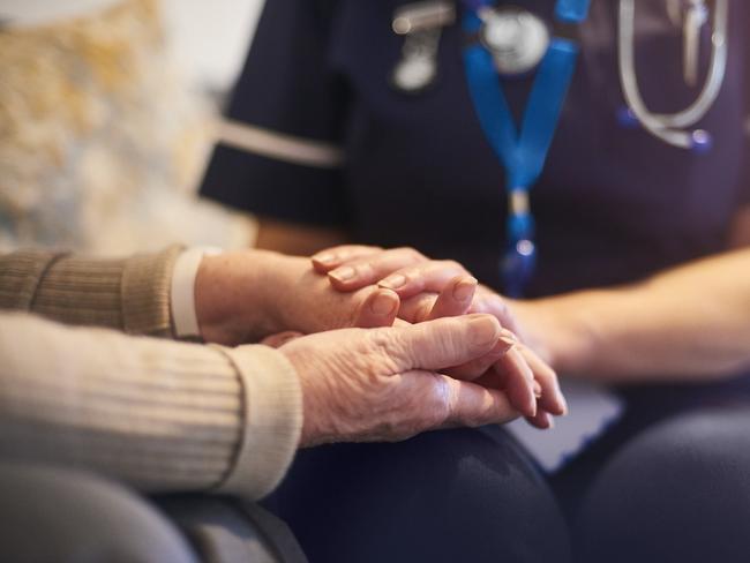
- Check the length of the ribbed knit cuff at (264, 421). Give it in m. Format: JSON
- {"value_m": 0.087}
